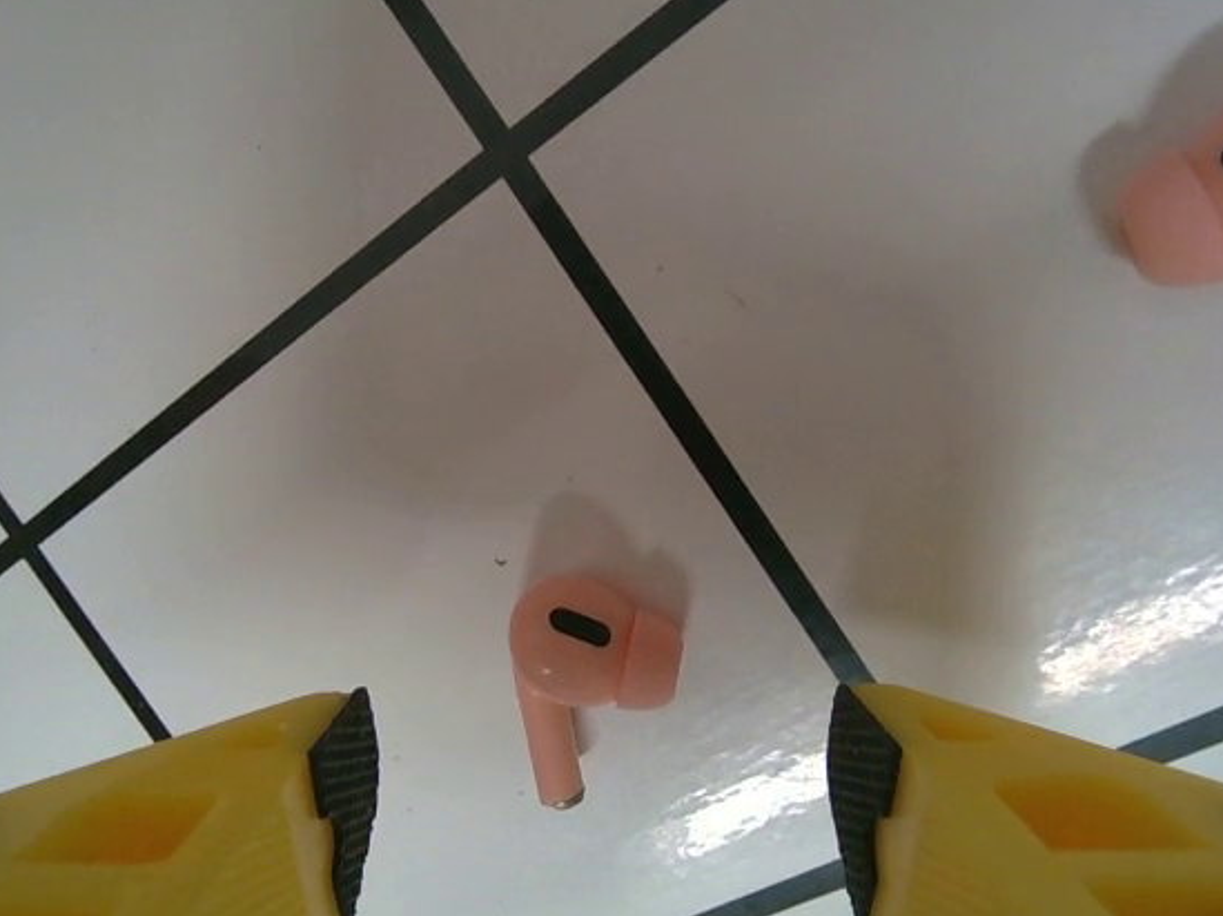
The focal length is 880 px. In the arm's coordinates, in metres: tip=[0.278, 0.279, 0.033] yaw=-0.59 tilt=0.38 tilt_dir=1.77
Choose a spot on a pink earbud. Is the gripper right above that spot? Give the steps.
Pink earbud: pixel (578, 665)
Going straight down, the gripper lands at: (627, 680)
Offset right in the image ~ -0.006 m
Offset up in the image ~ 0.002 m
Image right, in the arm's axes = (cos(yaw), sin(yaw)) = (cos(-0.59), sin(-0.59)) = (0.831, -0.556)
Image up, in the arm's axes = (-sin(yaw), cos(yaw)) = (0.556, 0.831)
Move = offset right * image right + offset up * image up = -0.006 * (0.831, -0.556) + 0.002 * (0.556, 0.831) = (-0.004, 0.005) m
New position = tip + move = (0.278, 0.279) + (-0.004, 0.005) = (0.274, 0.284) m
Distance to move = sqrt((-0.004)**2 + 0.005**2) = 0.006 m
Lined up (within 0.02 m)? 0.006 < 0.02, so yes
